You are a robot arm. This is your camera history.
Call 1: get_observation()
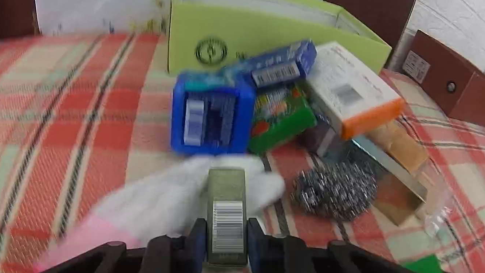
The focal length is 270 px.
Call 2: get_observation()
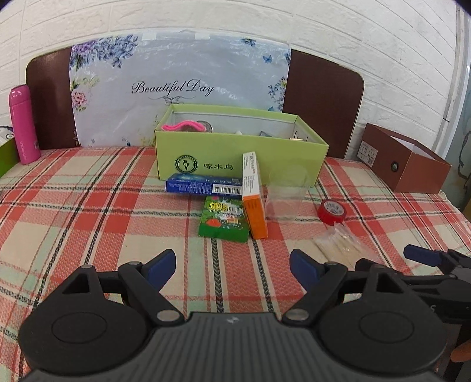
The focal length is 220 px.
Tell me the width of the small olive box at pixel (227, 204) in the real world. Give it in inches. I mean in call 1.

0.8 inches

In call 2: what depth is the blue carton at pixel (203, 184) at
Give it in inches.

11.4 inches

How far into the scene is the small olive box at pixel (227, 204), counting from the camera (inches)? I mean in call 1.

5.5 inches

